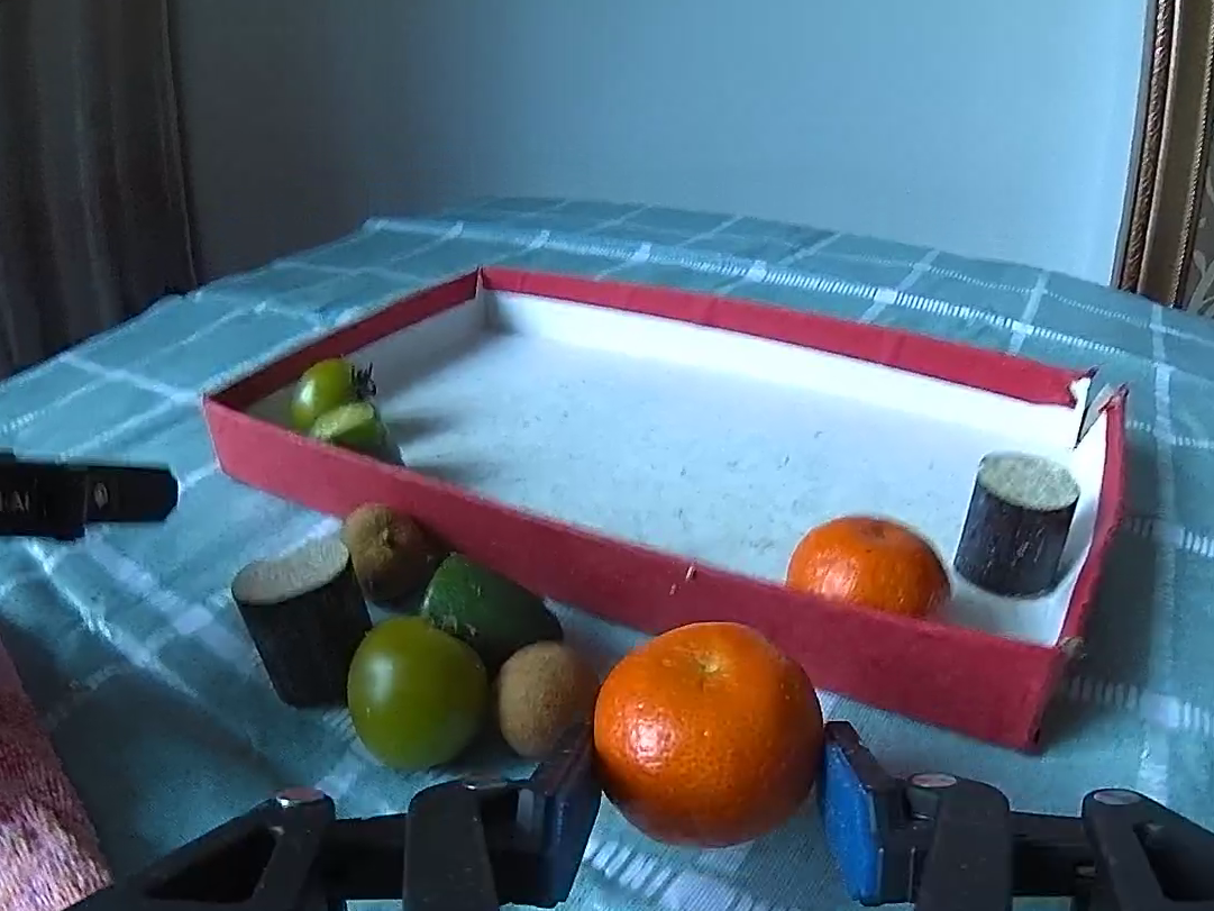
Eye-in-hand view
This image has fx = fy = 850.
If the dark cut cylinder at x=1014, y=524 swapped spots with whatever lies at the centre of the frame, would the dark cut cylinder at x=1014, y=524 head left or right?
Left
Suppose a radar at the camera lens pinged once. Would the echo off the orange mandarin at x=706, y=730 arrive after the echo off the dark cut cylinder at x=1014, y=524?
No
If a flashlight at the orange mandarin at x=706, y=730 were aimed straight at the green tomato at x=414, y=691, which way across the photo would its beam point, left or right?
Left
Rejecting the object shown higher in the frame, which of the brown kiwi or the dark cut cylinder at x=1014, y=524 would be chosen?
The brown kiwi
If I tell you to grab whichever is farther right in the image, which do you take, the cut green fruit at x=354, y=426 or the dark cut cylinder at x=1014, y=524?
The dark cut cylinder
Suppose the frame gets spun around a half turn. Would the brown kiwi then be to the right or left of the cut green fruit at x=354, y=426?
Left
